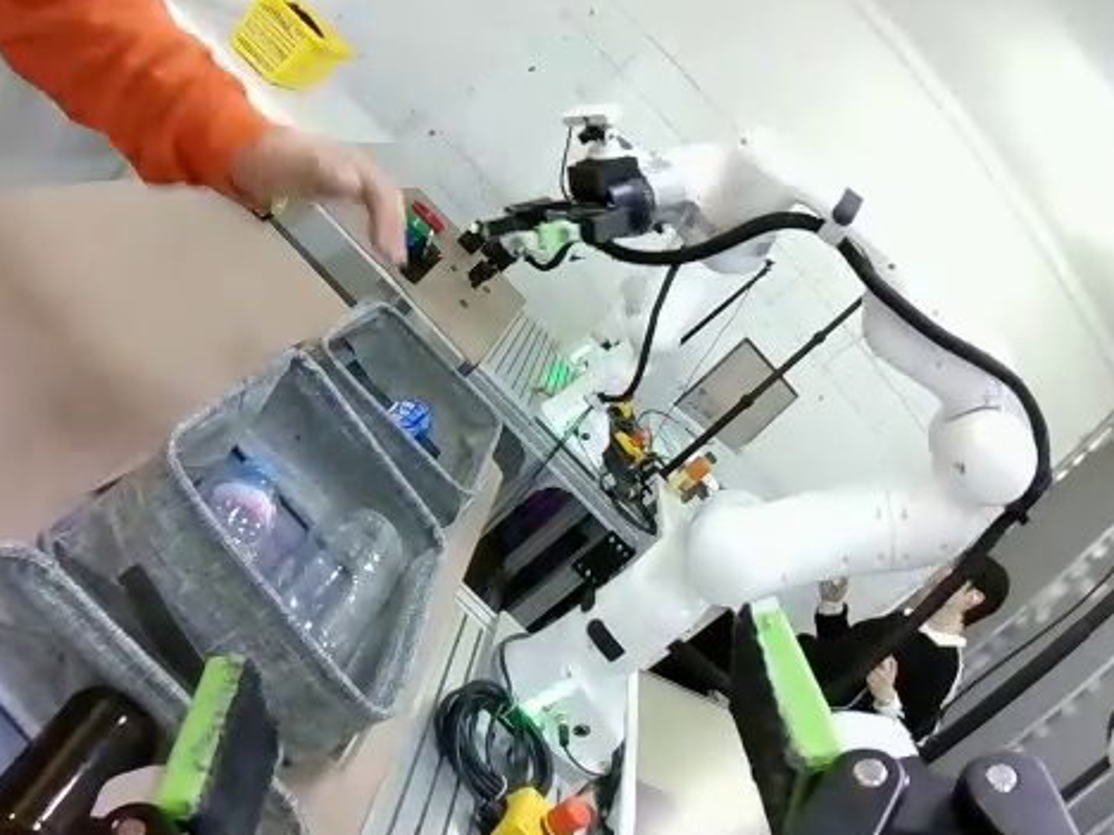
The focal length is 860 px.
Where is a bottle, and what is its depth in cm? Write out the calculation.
Location: (243, 498)
Endpoints: (224, 476), (272, 524)
Size in pixels = sqrt((272 - 224)^2 + (524 - 476)^2) = 68 px
True size ≈ 5.5 cm
Distance = focal length * true size / size in pixels = 860 * 5.5 / 68 = 69.6 cm
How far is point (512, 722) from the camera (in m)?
0.998
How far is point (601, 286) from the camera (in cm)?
319.7
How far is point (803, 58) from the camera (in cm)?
299.0
